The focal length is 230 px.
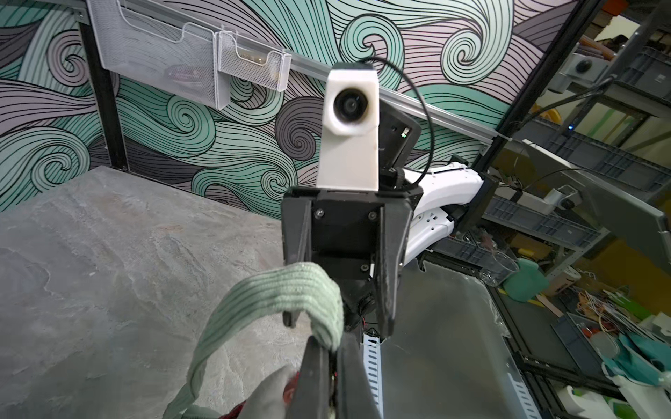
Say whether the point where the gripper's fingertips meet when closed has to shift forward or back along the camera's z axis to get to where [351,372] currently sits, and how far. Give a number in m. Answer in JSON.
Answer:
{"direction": "back", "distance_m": 0.023}

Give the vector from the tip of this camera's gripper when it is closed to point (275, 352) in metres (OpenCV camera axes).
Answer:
(-0.107, 0.200, 0.356)

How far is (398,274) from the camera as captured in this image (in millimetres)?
137

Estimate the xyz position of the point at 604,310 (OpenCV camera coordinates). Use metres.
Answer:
(2.384, 0.795, 2.046)

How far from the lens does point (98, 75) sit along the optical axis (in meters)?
0.607

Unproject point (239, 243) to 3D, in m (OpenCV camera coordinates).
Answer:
(-0.246, 0.076, 0.629)

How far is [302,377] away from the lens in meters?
0.071

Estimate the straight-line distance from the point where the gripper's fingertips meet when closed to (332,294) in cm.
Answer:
1.9

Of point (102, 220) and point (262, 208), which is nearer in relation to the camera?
point (102, 220)

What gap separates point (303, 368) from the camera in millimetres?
75

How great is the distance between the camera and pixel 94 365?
361 millimetres

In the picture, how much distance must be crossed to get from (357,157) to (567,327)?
9.019ft

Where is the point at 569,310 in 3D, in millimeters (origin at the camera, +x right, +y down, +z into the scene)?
(2231, 853, 2193)

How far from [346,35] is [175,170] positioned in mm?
634

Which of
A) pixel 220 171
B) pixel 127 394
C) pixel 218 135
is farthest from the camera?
pixel 220 171

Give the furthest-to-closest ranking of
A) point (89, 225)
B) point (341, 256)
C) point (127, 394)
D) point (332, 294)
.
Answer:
point (89, 225), point (127, 394), point (341, 256), point (332, 294)

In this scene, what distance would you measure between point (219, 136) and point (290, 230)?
0.652 m

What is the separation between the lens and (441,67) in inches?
21.44

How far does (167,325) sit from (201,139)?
0.487 m

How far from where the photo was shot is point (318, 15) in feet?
1.704

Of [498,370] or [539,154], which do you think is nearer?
[498,370]

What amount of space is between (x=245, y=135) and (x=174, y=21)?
26.4cm

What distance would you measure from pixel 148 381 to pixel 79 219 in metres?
0.417

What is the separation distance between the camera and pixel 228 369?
1.337 feet

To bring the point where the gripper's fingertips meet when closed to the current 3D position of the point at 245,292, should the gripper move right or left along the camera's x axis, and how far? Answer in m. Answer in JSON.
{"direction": "left", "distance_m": 0.037}

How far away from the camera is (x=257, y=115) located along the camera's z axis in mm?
645

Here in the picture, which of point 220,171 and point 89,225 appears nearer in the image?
point 89,225
